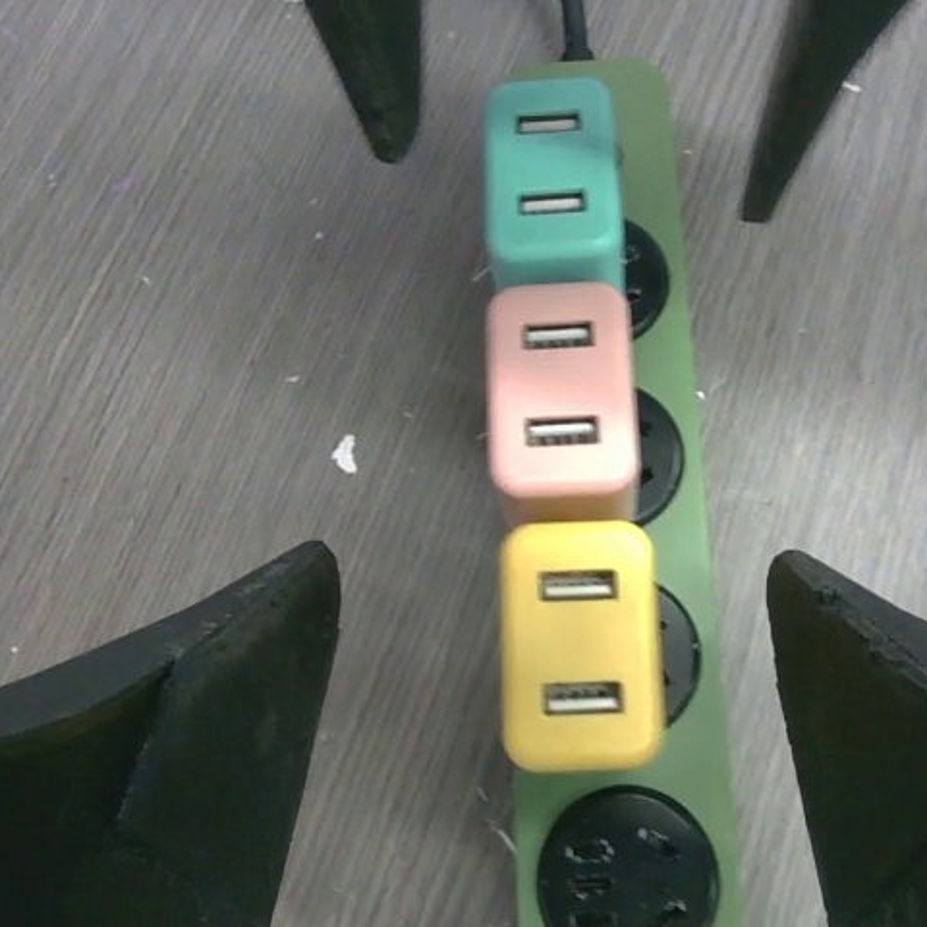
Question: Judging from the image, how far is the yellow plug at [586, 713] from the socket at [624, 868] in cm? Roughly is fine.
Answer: ~5 cm.

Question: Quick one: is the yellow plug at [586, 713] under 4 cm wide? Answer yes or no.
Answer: Yes.

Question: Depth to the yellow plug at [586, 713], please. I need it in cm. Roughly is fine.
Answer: ~13 cm.

